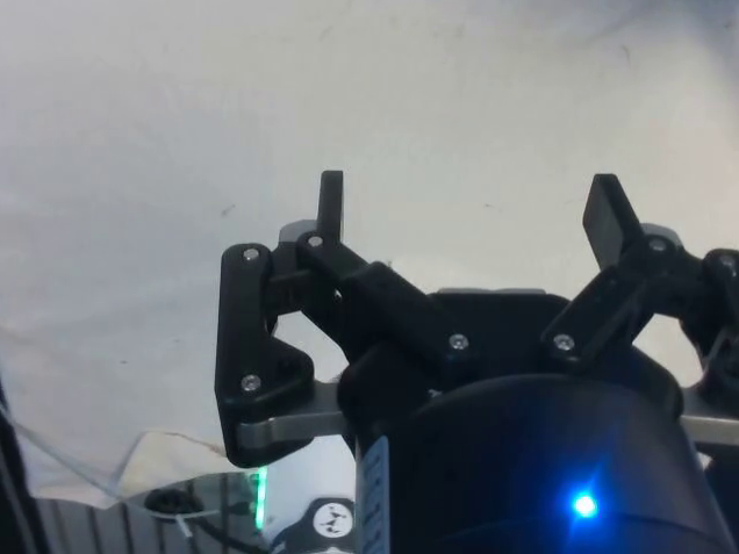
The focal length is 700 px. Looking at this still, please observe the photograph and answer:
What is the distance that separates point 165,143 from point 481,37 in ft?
0.868

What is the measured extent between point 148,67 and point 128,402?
0.379 metres

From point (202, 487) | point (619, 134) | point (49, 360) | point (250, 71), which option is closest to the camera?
point (250, 71)

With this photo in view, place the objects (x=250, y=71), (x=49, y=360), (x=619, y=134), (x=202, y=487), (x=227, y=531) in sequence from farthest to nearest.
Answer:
(x=227, y=531)
(x=202, y=487)
(x=49, y=360)
(x=619, y=134)
(x=250, y=71)

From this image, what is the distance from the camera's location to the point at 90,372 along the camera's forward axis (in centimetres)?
73.6

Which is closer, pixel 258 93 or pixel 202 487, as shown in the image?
pixel 258 93

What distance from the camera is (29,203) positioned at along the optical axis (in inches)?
24.21

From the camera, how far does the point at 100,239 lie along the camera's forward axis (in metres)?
0.638

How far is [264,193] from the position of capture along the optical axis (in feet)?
2.009

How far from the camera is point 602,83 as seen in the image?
562 mm

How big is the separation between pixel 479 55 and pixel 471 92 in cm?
3.0

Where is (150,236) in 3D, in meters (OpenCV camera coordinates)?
(-0.196, -0.036, 0.637)

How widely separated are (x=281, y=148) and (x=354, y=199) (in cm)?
7.7

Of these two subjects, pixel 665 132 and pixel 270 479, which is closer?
pixel 665 132

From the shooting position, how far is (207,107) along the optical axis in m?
0.565

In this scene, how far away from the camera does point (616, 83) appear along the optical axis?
562mm

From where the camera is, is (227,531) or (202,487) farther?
(227,531)

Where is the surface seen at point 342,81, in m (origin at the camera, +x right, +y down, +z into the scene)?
(-0.021, -0.152, 0.554)

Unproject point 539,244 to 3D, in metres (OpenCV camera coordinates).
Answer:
(0.157, -0.030, 0.654)

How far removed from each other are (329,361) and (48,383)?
0.297m

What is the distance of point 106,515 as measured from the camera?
88.8cm

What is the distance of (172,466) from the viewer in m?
0.830

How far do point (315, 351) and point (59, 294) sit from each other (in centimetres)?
24.9
